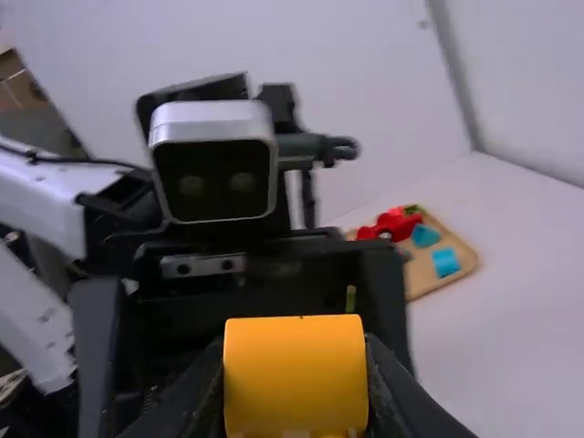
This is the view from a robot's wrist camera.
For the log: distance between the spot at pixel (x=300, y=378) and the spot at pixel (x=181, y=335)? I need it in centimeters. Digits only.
10.5
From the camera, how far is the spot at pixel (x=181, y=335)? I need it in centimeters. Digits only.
16.4
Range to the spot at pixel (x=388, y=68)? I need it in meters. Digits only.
0.756
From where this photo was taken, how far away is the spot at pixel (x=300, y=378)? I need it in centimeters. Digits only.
7.6
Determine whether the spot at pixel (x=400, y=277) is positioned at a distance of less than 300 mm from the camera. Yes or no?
Yes.
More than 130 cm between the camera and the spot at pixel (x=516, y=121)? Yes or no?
No.
